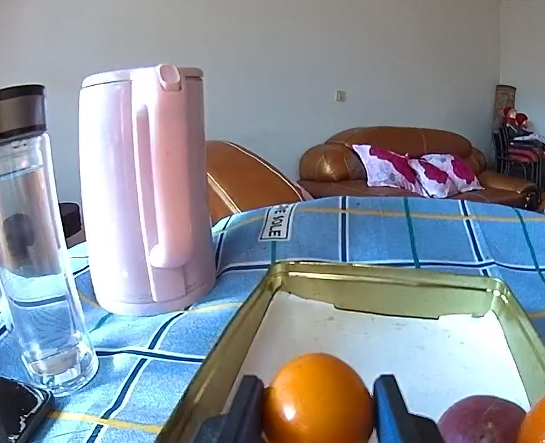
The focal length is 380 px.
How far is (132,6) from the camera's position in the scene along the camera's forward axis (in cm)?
201.9

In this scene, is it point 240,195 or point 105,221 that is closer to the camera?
point 105,221

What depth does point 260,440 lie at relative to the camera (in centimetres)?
9.5

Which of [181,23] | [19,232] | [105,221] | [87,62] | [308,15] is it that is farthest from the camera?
[308,15]

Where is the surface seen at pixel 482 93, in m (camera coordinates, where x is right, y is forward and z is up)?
(2.363, 3.779, 1.611)

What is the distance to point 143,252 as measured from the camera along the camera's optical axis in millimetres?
327

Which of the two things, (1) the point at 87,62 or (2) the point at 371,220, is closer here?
(2) the point at 371,220

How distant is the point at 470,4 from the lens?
3.390 m

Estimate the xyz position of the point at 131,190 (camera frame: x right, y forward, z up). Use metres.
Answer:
(-0.121, 0.311, 0.030)

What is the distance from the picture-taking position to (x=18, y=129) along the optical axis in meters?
0.199

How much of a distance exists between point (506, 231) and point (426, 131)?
10.024ft

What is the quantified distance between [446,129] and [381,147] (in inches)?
54.58

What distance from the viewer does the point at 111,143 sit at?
0.303m

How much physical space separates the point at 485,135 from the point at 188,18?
350.3cm

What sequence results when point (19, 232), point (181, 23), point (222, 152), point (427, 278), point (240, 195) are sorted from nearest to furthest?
point (19, 232)
point (427, 278)
point (240, 195)
point (222, 152)
point (181, 23)

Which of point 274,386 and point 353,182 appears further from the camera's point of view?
point 353,182

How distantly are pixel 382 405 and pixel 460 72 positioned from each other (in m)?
4.319

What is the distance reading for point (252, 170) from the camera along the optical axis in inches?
53.46

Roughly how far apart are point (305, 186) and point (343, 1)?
5.296ft

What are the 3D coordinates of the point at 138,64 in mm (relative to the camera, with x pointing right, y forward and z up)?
(-853, 2153, 1014)

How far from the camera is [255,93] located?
2.588m

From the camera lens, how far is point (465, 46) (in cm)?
348.8

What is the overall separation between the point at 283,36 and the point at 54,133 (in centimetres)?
168.0
